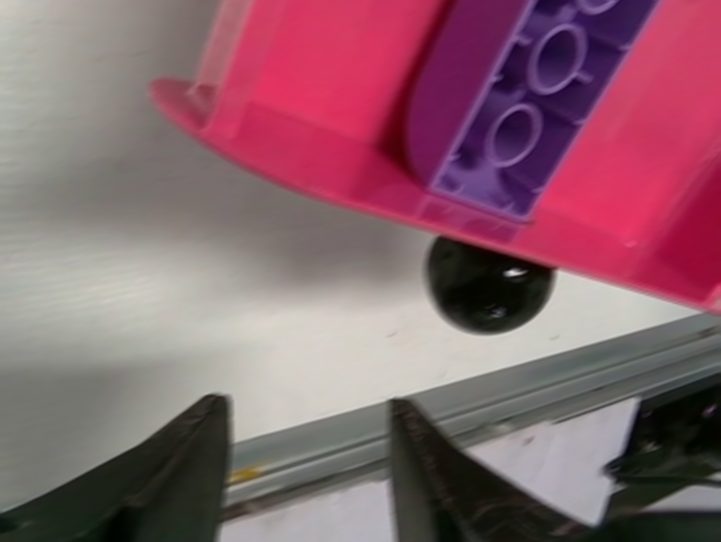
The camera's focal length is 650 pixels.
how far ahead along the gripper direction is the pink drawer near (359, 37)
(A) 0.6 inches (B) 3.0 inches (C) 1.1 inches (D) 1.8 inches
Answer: D
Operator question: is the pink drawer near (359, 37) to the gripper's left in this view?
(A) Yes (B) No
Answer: B
